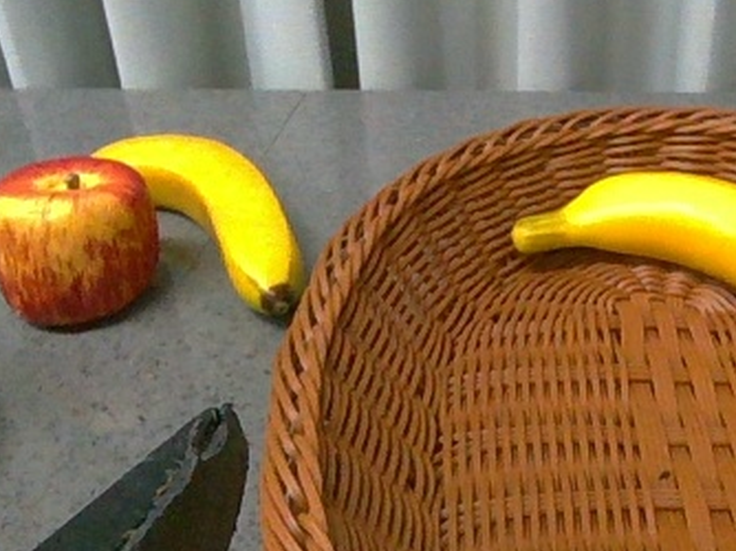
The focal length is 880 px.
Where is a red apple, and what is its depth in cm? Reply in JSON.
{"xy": [67, 221], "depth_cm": 35.4}
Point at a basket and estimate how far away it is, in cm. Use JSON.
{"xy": [576, 501], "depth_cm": 27.7}
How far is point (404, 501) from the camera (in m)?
0.266
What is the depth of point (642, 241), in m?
0.376
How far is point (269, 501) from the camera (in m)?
0.211
